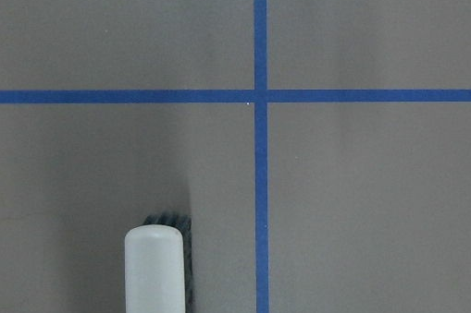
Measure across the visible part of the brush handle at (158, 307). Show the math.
Physical size ≈ 3.7 cm
Edge pixels: (126, 309), (184, 307)
Size in the image = √((184 - 126)² + (309 - 307)²) = 58 px
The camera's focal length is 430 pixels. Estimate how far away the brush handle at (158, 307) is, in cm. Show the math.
Depth = focal length · physical size / size in the image = 430 · 3.7 / 58 = 27.4 cm
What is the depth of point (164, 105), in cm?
32.8
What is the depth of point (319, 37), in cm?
33.3
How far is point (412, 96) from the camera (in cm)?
34.1
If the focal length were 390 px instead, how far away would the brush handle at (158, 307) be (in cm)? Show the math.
Depth = focal length · physical size / size in the image = 390 · 3.7 / 58 = 24.9 cm
